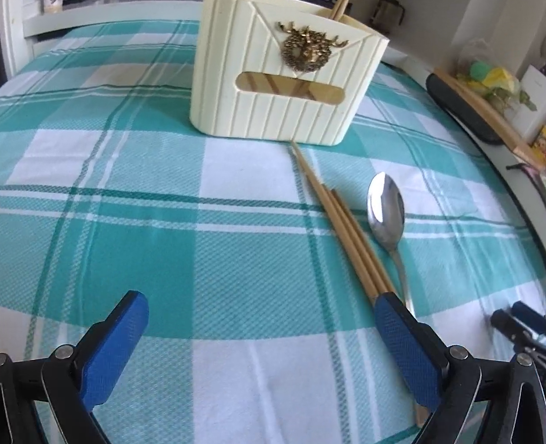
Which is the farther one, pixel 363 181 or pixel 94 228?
pixel 363 181

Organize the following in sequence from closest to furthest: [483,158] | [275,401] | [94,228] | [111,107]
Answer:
[275,401]
[94,228]
[111,107]
[483,158]

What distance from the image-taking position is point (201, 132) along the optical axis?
233mm

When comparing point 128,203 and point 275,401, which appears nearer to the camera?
point 275,401

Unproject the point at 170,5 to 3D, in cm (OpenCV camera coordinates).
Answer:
(-21.5, -46.8, 42.0)

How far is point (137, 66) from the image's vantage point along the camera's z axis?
0.965ft

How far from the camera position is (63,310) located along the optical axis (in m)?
0.114

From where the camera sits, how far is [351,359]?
0.142 m

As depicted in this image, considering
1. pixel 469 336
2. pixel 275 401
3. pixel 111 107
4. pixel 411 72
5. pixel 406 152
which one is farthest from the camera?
pixel 411 72

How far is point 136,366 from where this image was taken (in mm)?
112

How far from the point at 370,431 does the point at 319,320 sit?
0.079 m

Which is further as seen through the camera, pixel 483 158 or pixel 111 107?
pixel 483 158

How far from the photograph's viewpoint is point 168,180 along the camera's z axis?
191mm

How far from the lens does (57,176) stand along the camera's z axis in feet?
0.535

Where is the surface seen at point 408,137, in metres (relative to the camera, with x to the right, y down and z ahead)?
(0.196, -0.120, 0.343)

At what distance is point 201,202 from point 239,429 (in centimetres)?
14.6

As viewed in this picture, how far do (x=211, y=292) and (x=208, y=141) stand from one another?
0.453 feet

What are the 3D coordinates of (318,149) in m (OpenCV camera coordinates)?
(0.046, -0.072, 0.262)

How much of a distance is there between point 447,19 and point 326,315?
1.064 metres

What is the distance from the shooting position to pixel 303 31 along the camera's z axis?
163 mm

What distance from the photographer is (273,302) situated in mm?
155

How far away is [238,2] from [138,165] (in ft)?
0.471
